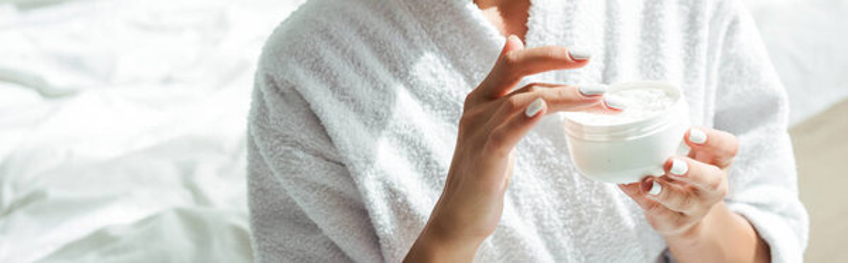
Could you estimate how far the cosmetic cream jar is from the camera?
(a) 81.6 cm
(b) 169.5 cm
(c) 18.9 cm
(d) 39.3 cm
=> (a)
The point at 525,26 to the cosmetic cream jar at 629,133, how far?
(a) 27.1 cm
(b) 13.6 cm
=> (a)
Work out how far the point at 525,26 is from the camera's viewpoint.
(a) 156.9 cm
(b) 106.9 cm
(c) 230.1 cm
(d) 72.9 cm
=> (b)
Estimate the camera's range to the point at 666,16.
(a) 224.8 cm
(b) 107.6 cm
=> (b)
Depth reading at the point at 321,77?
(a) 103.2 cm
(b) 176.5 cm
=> (a)
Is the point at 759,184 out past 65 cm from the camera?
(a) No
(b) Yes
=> (b)
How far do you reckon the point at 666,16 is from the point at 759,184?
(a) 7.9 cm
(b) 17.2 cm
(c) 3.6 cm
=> (b)
